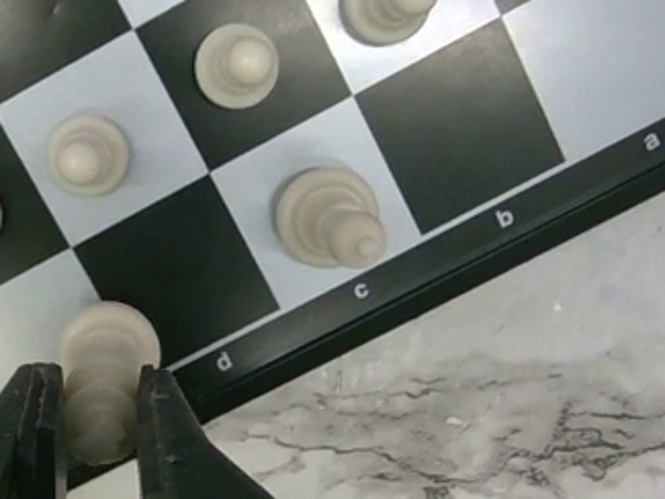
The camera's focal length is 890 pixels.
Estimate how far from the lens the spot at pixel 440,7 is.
7.1 inches.
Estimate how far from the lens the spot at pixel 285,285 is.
7.2 inches.
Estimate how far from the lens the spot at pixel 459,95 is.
7.2 inches.
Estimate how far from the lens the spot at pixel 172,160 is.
6.8 inches.
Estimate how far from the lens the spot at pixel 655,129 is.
7.6 inches.
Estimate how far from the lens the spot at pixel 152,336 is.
6.4 inches.
